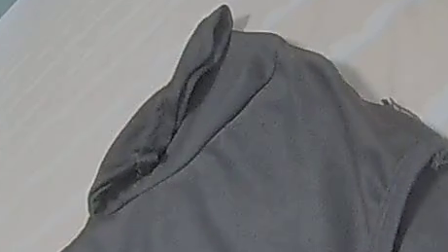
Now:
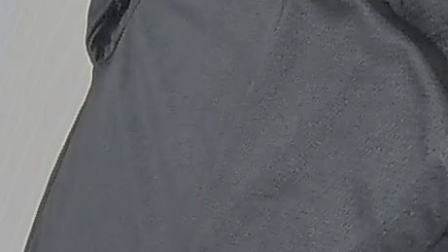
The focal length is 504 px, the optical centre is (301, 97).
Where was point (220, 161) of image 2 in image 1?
out of view
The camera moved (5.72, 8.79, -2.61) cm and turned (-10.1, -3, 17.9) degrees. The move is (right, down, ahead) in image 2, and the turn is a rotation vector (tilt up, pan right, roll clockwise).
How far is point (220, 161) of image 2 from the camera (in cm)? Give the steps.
Same point in image 1: out of view, so can't triangulate
Depth by eye ≈ 22.4 cm
